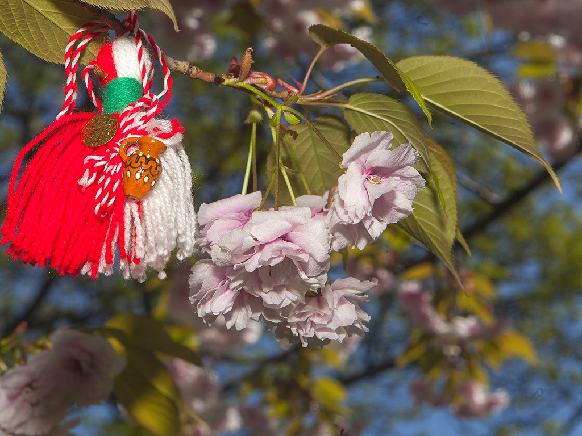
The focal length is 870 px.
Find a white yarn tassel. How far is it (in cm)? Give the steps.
Pixel: (165, 212)
Edge pixels: (145, 279), (178, 134)
Span in the image = sqrt((178 - 145)^2 + (279 - 134)^2) = 149 px
Physical span: about 5.4 cm
Distance = focal length * physical span / span in the image = 870 * 5.4 / 149 = 31.5 cm
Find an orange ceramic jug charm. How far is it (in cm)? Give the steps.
Pixel: (141, 165)
Edge pixels: (136, 200), (145, 136)
Span in the image = sqrt((145 - 136)^2 + (200 - 136)^2) = 65 px
Physical span: about 2.3 cm
Distance = focal length * physical span / span in the image = 870 * 2.3 / 65 = 30.8 cm
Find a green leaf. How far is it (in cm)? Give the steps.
Pixel: (474, 100)
Edge pixels: (412, 57), (561, 188)
Span in the image = sqrt((561 - 412)^2 + (188 - 57)^2) = 198 px
Physical span: about 8.2 cm
Distance = focal length * physical span / span in the image = 870 * 8.2 / 198 = 36.0 cm
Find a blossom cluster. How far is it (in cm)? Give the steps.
Pixel: (301, 248)
Edge pixels: (203, 318), (416, 158)
Span in the image = sqrt((416 - 203)^2 + (318 - 158)^2) = 266 px
Physical span: about 9.7 cm
Distance = focal length * physical span / span in the image = 870 * 9.7 / 266 = 31.7 cm
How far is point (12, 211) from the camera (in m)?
0.322
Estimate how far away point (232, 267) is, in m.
0.312
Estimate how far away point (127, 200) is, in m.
0.318
